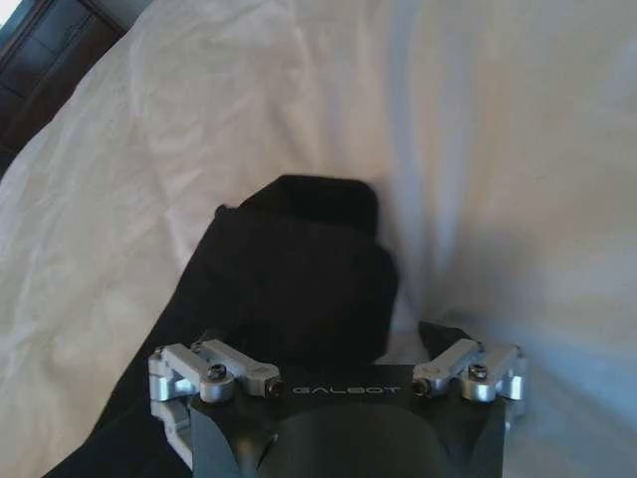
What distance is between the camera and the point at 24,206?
82.4 centimetres

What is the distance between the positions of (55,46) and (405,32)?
293.1cm

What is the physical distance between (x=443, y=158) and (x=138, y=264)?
1.020 ft

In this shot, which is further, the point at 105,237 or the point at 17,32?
the point at 17,32

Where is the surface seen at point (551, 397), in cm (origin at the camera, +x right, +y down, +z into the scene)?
(9.0, 5.9, 14.6)

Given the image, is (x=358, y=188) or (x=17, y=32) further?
(x=17, y=32)

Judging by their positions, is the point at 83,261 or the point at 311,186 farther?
the point at 83,261

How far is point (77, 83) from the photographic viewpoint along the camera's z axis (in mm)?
2551

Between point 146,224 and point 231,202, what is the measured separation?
6.10 inches

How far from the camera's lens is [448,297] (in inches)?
7.17

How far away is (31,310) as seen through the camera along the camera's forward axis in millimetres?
504

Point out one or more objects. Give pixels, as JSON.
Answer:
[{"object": "dark cloth", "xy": [290, 289]}]

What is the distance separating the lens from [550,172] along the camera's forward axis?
0.569 ft

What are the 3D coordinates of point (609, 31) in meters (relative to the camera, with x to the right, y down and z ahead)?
(0.136, -0.097, 0.179)

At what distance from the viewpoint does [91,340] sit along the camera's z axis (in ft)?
1.220

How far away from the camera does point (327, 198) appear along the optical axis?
0.800 ft

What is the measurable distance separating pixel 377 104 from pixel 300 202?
8.4 centimetres

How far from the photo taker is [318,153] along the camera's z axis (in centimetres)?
27.8
